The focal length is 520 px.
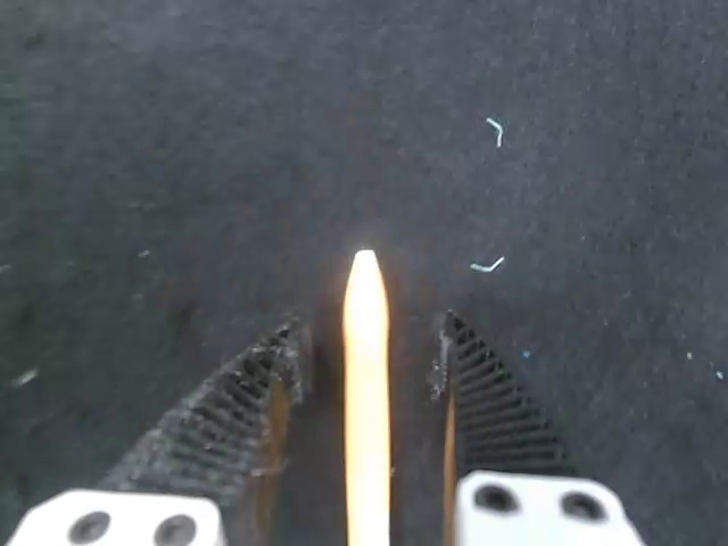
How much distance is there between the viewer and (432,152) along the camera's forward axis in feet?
0.444

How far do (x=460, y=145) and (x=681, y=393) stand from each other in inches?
3.92

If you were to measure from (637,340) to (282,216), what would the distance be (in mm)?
107

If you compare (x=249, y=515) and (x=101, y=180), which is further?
(x=101, y=180)

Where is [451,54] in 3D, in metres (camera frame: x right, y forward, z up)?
(0.024, 0.133, 0.054)

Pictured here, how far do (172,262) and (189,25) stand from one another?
5.7 centimetres

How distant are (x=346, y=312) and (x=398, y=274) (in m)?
0.018

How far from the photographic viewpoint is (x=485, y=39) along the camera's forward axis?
0.438 feet

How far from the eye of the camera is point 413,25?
13.1 cm

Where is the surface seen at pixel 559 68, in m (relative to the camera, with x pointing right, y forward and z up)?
(0.053, 0.137, 0.052)

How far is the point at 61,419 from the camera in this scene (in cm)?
13.2

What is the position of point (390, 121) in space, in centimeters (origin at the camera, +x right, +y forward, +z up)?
(0.9, 13.3, 3.7)

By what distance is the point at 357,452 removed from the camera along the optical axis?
0.133 meters

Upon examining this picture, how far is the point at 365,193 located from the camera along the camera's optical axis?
0.440 feet

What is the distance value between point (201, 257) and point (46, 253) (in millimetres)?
37

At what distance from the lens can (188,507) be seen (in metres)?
0.076

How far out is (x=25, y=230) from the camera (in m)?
0.125

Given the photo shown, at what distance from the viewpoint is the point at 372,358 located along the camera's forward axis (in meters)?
0.132

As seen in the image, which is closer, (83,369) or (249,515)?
(249,515)

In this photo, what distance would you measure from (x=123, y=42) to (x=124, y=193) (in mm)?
36
